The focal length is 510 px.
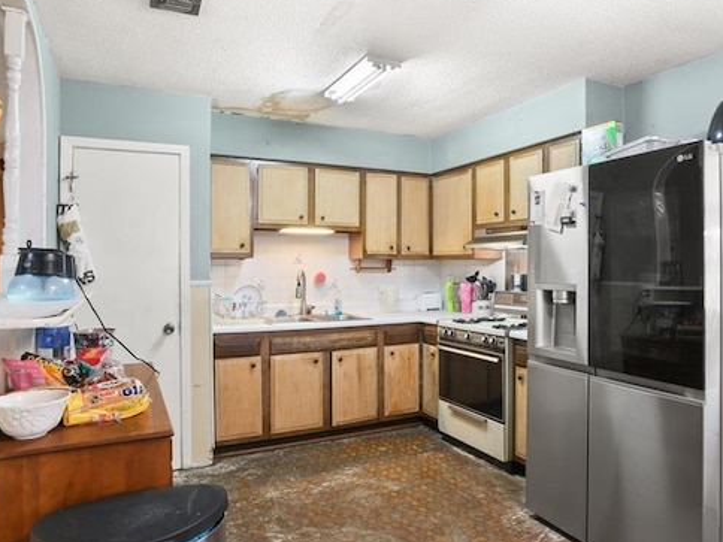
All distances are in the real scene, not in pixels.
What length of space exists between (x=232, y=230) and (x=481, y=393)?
7.10ft

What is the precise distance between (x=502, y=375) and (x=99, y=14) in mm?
2970

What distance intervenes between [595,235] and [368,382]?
2.22m

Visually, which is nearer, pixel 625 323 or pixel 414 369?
pixel 625 323

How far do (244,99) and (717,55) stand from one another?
2883 millimetres

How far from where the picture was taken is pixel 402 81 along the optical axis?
3268mm

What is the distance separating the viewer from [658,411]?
205 cm

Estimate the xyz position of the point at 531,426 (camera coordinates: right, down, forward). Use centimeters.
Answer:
(90, 82, 270)

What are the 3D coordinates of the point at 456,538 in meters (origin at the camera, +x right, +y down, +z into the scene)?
(0.46, 1.30, 2.49)

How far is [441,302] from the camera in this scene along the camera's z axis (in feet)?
16.1

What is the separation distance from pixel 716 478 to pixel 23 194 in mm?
3160

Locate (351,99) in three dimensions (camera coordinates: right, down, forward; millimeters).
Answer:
(-63, -1156, 3446)

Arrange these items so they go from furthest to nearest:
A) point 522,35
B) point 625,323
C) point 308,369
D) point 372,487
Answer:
point 308,369 → point 372,487 → point 522,35 → point 625,323

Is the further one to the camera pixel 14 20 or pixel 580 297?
pixel 580 297

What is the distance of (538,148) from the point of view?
137 inches

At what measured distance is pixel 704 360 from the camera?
1905 millimetres

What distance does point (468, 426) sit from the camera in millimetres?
3571

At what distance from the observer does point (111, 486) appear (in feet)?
5.03

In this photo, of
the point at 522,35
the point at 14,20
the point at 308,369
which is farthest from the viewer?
the point at 308,369

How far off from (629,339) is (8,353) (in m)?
2.43

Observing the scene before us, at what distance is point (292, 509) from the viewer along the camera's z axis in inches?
110

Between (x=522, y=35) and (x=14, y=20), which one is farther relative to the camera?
(x=522, y=35)

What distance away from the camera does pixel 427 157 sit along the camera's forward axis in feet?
15.5
